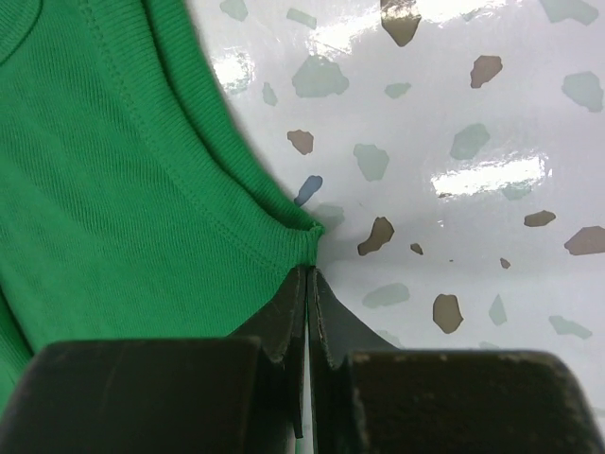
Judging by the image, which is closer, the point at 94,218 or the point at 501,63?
the point at 501,63

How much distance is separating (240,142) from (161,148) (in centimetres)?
3.4

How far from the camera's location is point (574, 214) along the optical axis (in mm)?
135

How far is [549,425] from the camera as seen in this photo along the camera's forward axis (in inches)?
1.15

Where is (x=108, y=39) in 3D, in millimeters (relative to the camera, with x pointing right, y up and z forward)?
(-75, 72, 137)

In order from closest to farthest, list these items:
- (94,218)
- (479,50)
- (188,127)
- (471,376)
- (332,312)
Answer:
(471,376), (332,312), (479,50), (188,127), (94,218)

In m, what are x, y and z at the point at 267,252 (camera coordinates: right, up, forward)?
(-0.018, -0.008, 0.159)

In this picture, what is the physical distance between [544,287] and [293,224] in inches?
4.13

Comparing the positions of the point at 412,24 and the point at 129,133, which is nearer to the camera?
the point at 412,24

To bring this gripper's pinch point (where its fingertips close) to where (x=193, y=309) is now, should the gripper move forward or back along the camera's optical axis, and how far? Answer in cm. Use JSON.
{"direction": "forward", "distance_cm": 3.7}

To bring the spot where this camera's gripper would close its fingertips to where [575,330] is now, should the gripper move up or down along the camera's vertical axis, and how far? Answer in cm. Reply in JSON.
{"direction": "down", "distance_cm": 2.3}

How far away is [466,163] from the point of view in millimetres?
135

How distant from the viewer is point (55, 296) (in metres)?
0.20

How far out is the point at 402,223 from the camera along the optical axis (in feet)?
0.49

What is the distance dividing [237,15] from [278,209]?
0.07 m

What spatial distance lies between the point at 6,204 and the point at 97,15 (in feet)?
0.36

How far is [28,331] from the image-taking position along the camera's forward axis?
0.22m

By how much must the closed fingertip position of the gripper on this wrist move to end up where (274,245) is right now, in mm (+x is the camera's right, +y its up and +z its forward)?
(-13, 13, 7)

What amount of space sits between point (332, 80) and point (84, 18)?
0.309ft

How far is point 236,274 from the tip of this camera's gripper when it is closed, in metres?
0.04

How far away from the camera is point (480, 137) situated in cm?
13.0

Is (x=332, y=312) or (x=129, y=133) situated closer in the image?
(x=332, y=312)

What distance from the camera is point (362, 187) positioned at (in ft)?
0.48

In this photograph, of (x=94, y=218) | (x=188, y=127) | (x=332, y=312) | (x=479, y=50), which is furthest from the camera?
(x=94, y=218)

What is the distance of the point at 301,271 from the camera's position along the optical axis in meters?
0.14

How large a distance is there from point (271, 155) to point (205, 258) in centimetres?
5.9

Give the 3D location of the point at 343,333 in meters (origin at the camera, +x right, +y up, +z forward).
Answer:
(0.007, -0.022, 0.082)
